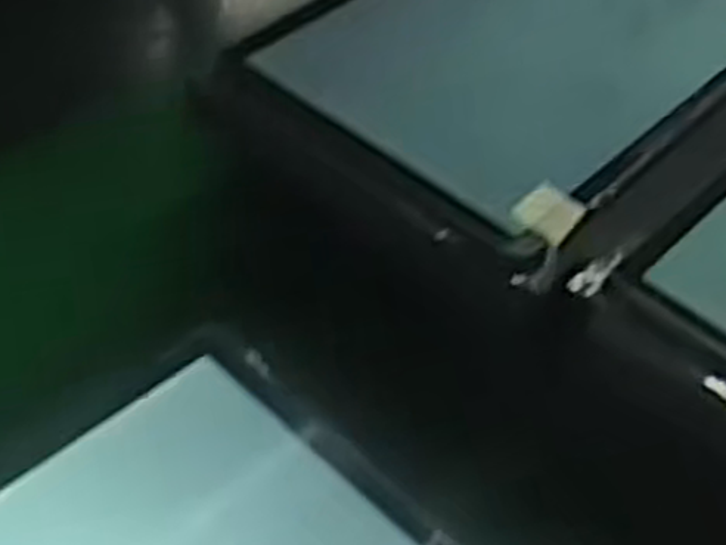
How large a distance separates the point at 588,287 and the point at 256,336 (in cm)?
15.3

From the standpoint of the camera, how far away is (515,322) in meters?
0.442

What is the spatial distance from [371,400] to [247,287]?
7.9 cm

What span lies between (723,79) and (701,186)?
7.6 centimetres

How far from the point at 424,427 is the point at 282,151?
0.131 metres

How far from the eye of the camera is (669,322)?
0.420 metres

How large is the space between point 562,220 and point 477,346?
5.9 cm

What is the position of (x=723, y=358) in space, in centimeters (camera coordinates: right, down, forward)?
(12.5, 3.0, 41.2)

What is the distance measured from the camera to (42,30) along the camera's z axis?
106.0 centimetres

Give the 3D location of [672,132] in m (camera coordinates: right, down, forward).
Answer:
(0.126, -0.057, 0.480)

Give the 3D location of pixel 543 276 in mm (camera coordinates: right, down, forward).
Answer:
(67, 2, 434)

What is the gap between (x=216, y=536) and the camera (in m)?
1.004

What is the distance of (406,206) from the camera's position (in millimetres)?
461

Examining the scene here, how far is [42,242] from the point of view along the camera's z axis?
0.554m

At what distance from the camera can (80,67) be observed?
1062 millimetres

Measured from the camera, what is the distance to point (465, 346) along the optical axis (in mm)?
456

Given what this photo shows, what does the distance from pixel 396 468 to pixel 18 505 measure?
1.922 feet

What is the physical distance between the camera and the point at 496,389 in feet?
1.479
